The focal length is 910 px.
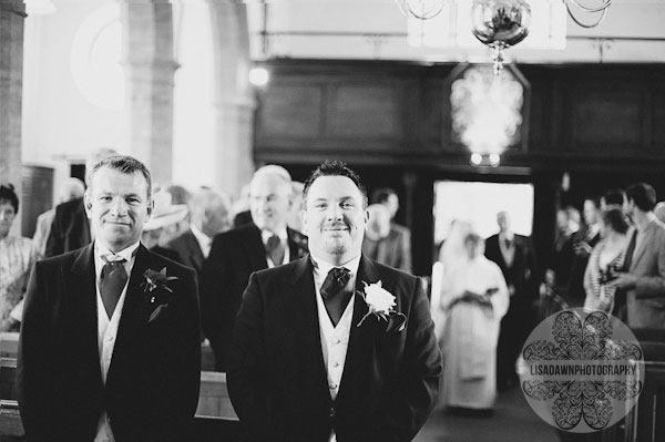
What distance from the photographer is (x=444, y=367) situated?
890cm

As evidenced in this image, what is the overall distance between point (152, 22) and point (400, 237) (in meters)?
4.29

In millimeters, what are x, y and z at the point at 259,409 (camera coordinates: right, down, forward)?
(-252, 655, 3178)

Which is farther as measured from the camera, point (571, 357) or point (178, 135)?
point (178, 135)

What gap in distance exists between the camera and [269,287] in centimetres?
332

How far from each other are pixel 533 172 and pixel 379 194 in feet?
18.2

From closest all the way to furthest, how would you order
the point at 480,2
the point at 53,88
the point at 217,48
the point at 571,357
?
the point at 480,2
the point at 571,357
the point at 217,48
the point at 53,88

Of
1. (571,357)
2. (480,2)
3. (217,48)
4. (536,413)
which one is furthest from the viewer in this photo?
(217,48)

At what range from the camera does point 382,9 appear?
645 inches

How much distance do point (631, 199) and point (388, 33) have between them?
952cm

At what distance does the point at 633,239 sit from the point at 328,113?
8.62 metres

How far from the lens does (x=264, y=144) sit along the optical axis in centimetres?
1515

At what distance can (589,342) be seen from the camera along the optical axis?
571 cm

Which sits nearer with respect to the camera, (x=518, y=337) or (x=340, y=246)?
(x=340, y=246)

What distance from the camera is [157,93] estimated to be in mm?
11008

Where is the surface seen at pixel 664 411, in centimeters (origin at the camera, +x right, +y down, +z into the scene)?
(189, 108, 520)

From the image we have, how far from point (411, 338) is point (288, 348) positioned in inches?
17.9

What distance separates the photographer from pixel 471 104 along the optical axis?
1483 centimetres

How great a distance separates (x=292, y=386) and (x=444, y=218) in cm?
1249

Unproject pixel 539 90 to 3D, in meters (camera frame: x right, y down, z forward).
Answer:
(3.36, -2.13, 14.85)

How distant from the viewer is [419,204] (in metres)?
15.5

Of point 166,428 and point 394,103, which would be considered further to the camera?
point 394,103

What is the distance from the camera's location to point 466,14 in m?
16.4
